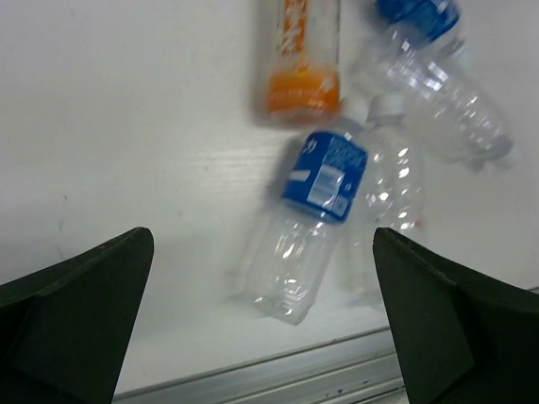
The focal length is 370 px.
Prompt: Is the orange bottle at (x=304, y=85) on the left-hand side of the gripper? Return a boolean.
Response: False

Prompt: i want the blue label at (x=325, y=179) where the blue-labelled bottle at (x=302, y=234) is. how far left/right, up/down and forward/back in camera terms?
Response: Left 1.5 cm, down 5.2 cm, forward 5.4 cm

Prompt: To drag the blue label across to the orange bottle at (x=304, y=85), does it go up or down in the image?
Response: Up

